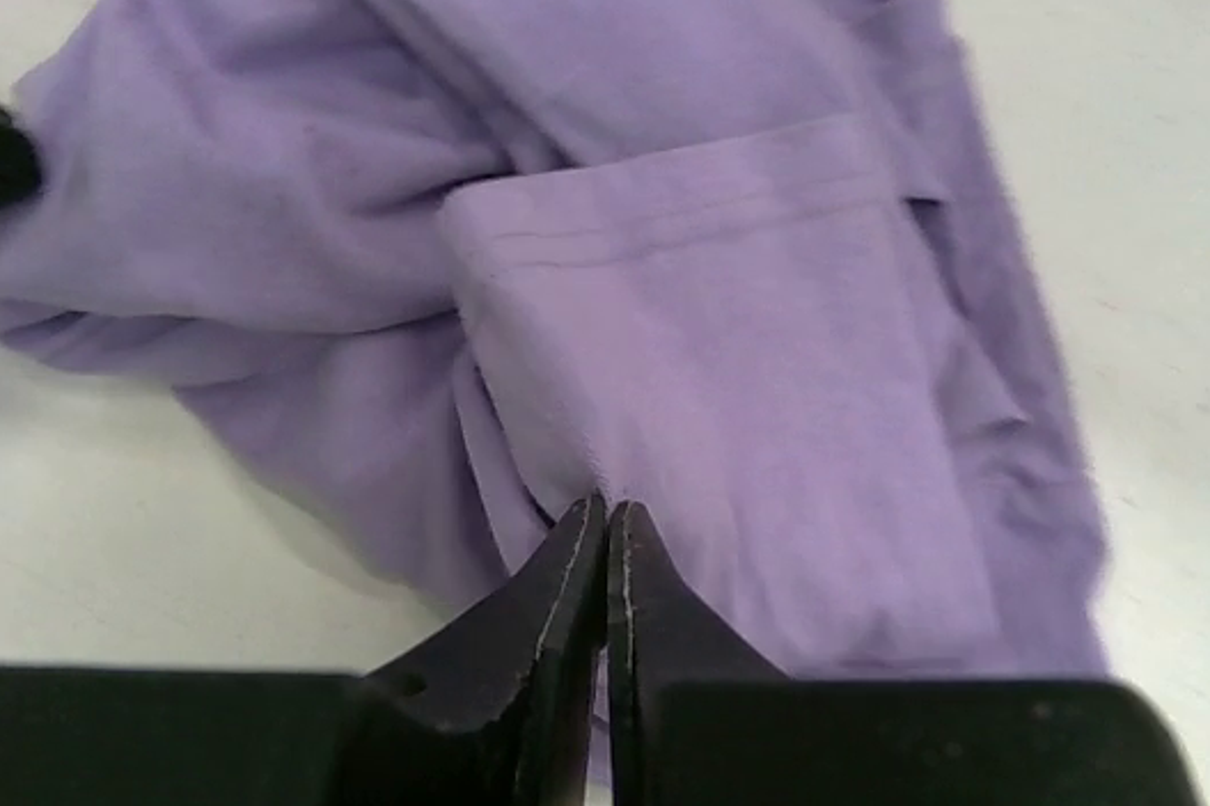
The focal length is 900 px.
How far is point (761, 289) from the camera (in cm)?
18.3
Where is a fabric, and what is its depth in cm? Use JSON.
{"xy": [505, 193], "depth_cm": 16.7}
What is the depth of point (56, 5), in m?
0.243
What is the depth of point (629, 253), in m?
0.175
